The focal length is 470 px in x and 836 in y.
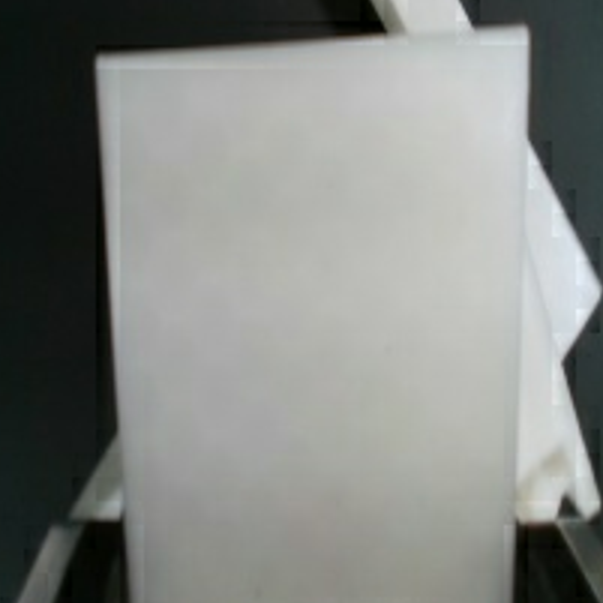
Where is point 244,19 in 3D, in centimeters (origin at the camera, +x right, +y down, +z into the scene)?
(-2.7, -7.6, 22.8)

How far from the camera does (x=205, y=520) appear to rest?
10.4 centimetres

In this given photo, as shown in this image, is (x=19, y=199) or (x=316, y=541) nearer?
(x=316, y=541)

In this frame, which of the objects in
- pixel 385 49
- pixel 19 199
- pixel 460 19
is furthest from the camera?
pixel 19 199

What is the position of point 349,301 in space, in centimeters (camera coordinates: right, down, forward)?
(1.0, 0.0, 10.0)

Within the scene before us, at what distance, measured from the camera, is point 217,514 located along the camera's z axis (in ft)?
0.341

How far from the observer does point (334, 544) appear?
10.6 cm

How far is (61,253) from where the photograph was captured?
0.240m

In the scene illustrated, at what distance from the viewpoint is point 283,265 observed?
0.098 m

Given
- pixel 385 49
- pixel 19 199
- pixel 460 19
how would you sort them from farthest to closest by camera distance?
pixel 19 199, pixel 460 19, pixel 385 49

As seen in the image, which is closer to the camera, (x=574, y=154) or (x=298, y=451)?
(x=298, y=451)

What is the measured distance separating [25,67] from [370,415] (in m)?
0.212

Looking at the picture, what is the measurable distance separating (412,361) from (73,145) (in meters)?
0.197

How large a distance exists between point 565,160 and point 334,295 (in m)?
0.185

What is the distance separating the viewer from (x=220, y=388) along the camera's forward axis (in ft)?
0.331

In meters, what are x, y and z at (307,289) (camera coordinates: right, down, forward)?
(0.001, -0.001, 0.099)

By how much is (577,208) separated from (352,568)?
0.189 meters

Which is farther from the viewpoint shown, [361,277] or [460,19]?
[460,19]

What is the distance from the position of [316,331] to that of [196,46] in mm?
159

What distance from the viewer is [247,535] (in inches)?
4.12

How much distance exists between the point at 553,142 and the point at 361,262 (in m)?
0.178

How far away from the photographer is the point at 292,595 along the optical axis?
0.107 m

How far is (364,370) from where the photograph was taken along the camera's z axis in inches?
4.01
